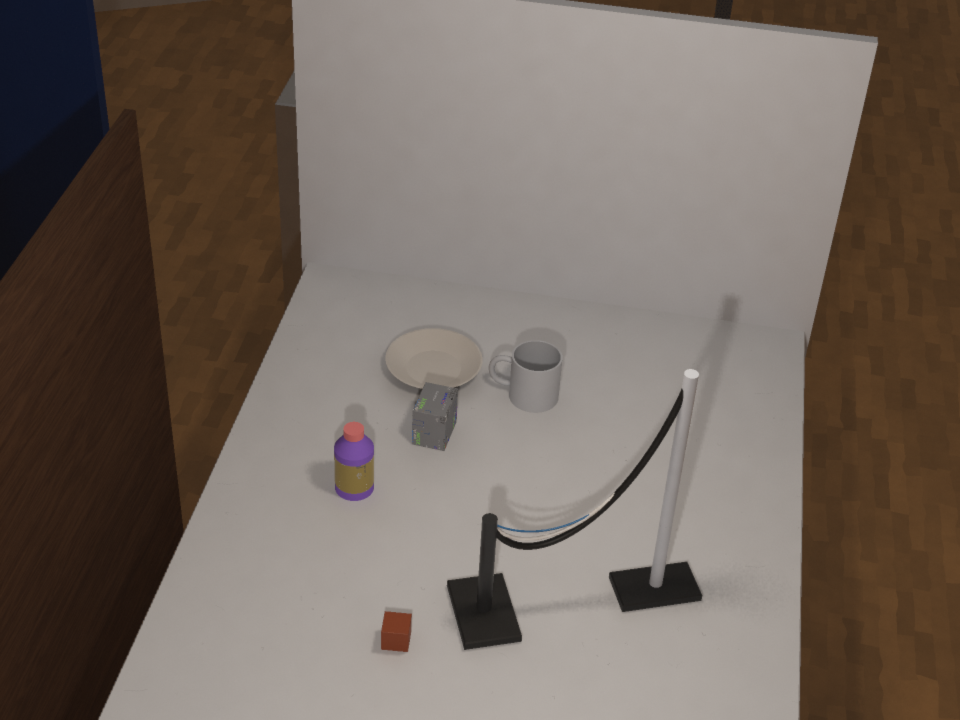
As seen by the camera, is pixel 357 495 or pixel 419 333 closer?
pixel 357 495

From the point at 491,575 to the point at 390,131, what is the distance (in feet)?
2.772

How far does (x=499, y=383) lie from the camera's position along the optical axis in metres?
2.462

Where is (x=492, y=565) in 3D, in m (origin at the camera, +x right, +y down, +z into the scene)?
(0.017, 0.275, 2.034)

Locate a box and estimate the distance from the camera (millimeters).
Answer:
(434, 416), 2320 millimeters

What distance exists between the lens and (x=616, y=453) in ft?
7.789

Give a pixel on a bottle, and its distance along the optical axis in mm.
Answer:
(354, 463), 2219 mm

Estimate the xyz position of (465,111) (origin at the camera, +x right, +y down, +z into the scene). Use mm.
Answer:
(-24, -406, 2483)

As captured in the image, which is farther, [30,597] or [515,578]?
[30,597]

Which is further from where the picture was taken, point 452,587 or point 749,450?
point 749,450

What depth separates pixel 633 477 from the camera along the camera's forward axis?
199.2 centimetres

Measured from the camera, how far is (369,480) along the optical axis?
2257 millimetres

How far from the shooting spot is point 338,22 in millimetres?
2422

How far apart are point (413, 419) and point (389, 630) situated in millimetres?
409

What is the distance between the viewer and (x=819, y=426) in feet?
11.909

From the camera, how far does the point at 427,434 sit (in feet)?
7.700

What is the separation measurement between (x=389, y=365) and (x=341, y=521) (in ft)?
1.119

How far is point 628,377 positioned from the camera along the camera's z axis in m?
2.520

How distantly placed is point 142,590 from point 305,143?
40.41 inches
